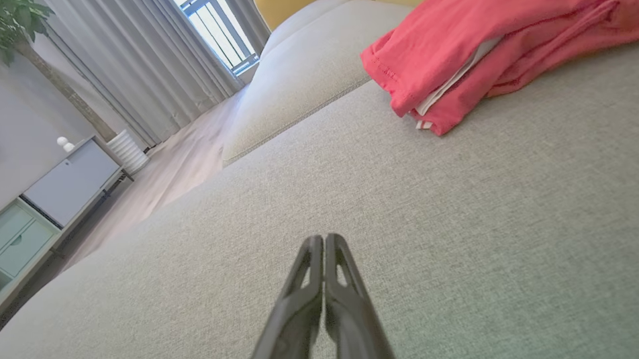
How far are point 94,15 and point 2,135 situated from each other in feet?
5.215

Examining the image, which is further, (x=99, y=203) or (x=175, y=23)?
(x=175, y=23)

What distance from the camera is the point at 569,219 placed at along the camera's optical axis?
0.153m

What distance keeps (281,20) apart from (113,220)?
6.377 ft

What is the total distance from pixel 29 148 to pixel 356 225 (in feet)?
11.141

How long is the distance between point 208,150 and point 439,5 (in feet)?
7.466

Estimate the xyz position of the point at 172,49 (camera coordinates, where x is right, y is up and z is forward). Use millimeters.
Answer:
(-1539, 1359, 3619)

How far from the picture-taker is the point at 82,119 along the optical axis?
130.06 inches

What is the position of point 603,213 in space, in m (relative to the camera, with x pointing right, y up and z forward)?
(0.131, -0.015, 0.148)

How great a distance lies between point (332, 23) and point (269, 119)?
58.8cm

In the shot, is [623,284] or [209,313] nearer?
[623,284]

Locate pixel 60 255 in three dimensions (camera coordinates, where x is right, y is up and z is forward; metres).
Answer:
(-1.875, -0.548, 2.298)

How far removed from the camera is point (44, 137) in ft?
9.301

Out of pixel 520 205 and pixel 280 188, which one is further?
pixel 280 188

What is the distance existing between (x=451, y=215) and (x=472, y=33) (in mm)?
131

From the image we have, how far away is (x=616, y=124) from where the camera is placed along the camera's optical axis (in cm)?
18.0

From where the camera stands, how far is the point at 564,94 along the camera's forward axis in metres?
0.217

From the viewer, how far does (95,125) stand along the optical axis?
319.5 centimetres

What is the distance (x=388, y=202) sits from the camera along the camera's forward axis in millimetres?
219

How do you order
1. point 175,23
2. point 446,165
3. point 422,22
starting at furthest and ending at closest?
point 175,23 → point 422,22 → point 446,165

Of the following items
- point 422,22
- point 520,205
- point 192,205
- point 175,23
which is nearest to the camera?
point 520,205

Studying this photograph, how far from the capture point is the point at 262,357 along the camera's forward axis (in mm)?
61

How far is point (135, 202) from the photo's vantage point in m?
2.314
